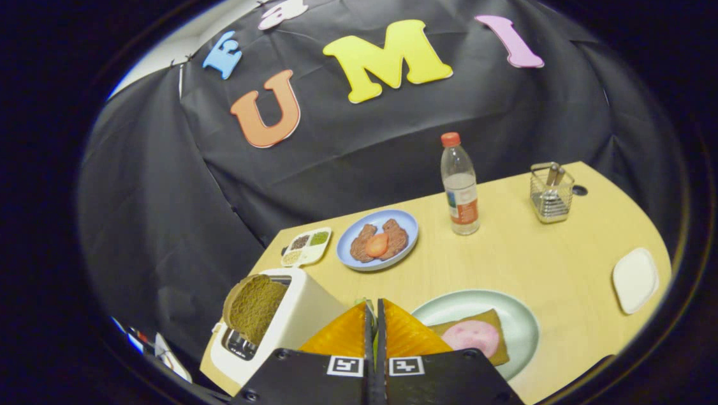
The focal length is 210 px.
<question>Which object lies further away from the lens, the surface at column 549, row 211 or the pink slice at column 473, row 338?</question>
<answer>Of the pair the surface at column 549, row 211 and the pink slice at column 473, row 338, the one farther out is the surface at column 549, row 211.</answer>
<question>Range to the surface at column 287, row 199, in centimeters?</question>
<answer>The surface at column 287, row 199 sits 85.4 centimeters from the camera.</answer>
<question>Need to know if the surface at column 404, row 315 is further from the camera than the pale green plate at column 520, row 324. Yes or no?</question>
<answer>No</answer>
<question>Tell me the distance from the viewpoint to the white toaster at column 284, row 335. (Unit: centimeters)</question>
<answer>From where the picture was taken, the white toaster at column 284, row 335 is about 15.1 centimeters away.</answer>
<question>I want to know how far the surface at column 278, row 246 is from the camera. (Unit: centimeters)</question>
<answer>From where the picture was taken, the surface at column 278, row 246 is about 70.7 centimeters away.</answer>
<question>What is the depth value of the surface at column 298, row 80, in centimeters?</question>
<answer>From the viewpoint of this photo, the surface at column 298, row 80 is 61.0 centimeters away.</answer>
